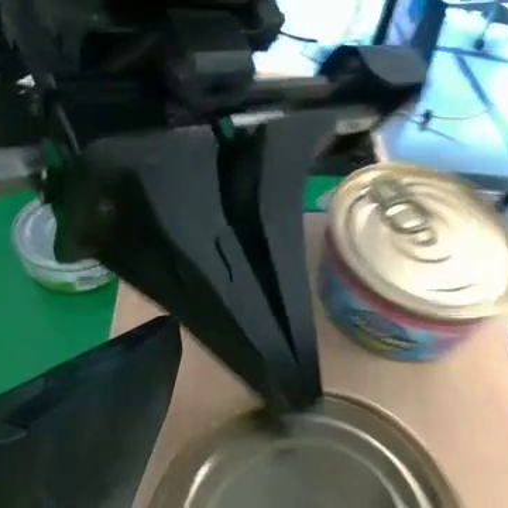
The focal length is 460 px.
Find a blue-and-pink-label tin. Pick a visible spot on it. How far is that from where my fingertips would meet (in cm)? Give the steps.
Where the fingertips would meet: pixel (355, 333), depth ~ 10.9 cm
Blue-and-pink-label tin: pixel (422, 268), depth ~ 18.2 cm
Forward = object depth - fingertip depth = 18.2 - 10.9 = 7.3 cm
Right of the fingertips ~ 3.4 cm
Down from the fingertips ~ -1.3 cm
Distance = sqrt(forward**2 + right**2 + down**2) = sqrt(7.3**2 + 3.4**2 + (-1.3)**2) = 8.2 cm
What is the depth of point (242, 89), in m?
0.130
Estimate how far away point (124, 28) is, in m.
0.110
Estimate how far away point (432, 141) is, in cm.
213.0
